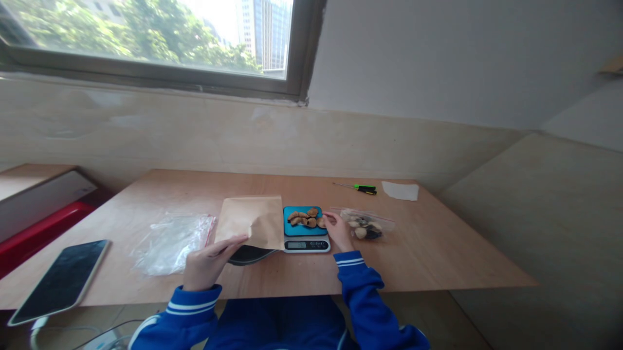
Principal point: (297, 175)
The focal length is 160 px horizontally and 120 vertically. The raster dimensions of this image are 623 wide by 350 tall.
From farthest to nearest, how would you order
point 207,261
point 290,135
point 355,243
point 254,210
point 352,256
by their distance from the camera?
point 290,135 > point 355,243 > point 254,210 > point 352,256 > point 207,261

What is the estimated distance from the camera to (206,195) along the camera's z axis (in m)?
0.563

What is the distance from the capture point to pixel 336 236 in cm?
37.8

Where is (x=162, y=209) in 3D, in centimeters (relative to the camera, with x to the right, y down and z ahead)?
(-41.3, 13.8, 47.6)

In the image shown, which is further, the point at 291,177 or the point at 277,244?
the point at 291,177

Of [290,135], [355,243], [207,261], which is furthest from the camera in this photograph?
[290,135]

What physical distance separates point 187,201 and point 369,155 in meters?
0.713

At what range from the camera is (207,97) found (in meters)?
0.454

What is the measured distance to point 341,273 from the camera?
327mm

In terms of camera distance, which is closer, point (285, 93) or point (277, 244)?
point (277, 244)

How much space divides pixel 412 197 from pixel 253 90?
2.597 ft

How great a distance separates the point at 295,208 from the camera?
0.512 meters

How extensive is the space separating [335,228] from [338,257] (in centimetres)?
7.9

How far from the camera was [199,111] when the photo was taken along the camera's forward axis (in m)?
0.477

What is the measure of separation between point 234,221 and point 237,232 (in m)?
0.045

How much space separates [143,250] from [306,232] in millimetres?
397

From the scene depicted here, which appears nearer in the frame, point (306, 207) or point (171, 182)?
point (306, 207)

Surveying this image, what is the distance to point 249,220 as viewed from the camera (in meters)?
0.373

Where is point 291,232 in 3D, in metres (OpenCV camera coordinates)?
(-0.016, 0.212, 0.440)

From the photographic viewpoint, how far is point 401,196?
0.658 meters

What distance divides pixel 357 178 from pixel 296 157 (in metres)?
0.319

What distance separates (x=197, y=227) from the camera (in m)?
0.431

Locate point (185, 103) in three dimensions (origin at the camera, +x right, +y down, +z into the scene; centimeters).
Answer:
(-33.1, -28.7, 45.9)
